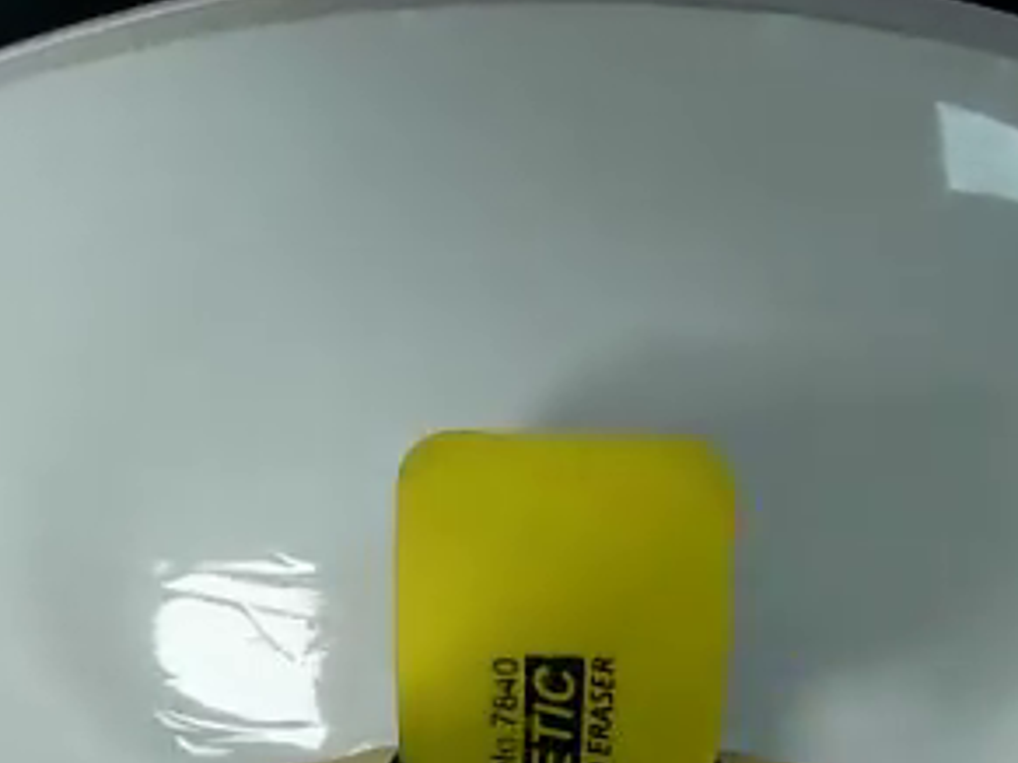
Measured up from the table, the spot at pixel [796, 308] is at 0 mm.
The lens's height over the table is 154 mm.
